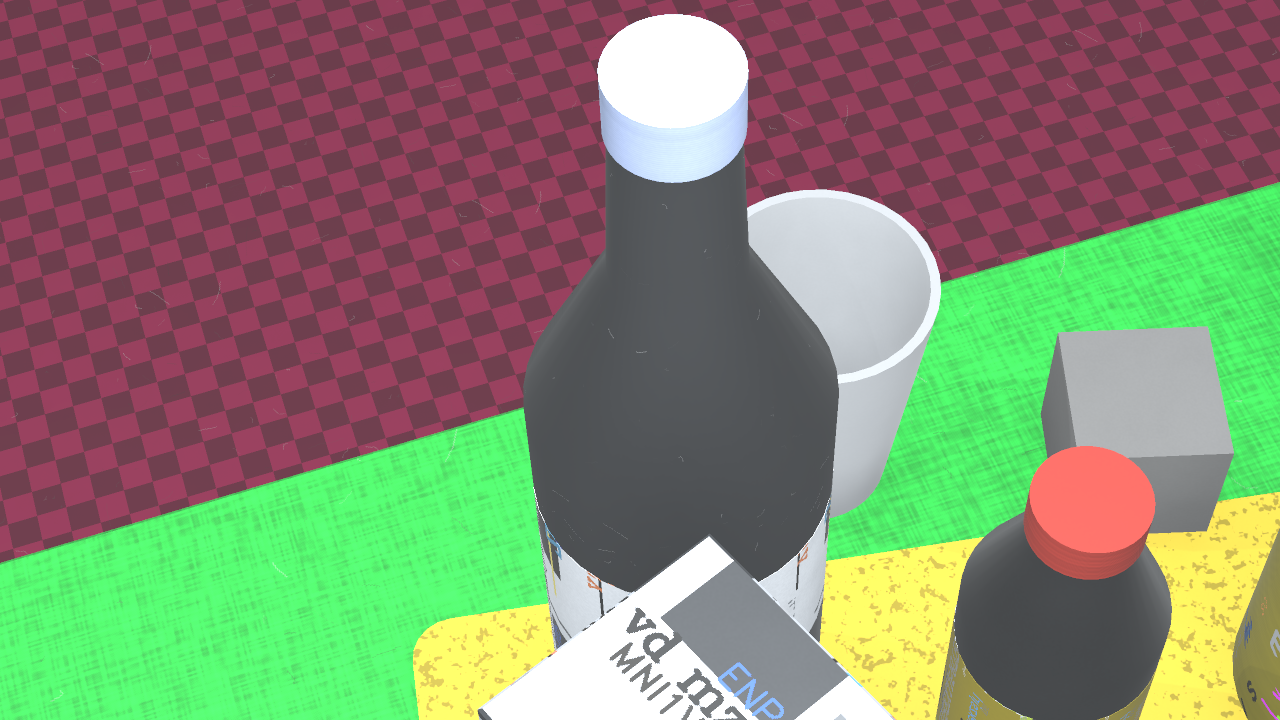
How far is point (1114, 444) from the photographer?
2.295ft

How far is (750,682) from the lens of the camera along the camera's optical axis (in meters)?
0.471

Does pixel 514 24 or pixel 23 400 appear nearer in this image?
pixel 23 400

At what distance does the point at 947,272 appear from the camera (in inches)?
73.12

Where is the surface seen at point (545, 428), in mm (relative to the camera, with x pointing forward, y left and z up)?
(536, 22, -16)

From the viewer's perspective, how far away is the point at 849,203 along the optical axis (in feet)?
2.290

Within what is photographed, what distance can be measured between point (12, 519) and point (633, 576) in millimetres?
1293

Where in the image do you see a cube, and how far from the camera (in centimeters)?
(1146,413), 70.5 centimeters

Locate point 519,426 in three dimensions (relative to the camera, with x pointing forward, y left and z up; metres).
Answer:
(0.769, 0.041, -0.022)

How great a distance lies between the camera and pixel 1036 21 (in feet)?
6.587

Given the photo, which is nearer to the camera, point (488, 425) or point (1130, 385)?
point (1130, 385)

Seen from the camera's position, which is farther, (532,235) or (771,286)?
(532,235)

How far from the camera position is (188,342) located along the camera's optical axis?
184.0cm

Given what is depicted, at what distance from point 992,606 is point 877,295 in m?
0.165

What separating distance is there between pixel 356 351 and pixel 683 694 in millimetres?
1383

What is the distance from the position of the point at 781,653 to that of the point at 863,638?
0.248 m

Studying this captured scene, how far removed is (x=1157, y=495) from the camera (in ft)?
2.349

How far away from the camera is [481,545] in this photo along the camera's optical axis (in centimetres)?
74.4
